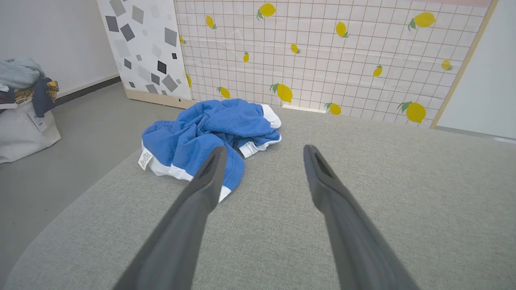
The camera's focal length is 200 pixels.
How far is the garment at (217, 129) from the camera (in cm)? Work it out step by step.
Physical size: about 16.0 cm
Endpoints: (173, 176), (245, 101)
Apparent size = sqrt((245 - 173)^2 + (176 - 101)^2) = 104 px
Distance from the camera = focal length * physical size / apparent size = 200 * 16.0 / 104 = 30.8 cm
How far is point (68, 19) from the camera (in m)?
1.231
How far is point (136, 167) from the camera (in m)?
0.316
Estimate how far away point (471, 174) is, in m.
0.283
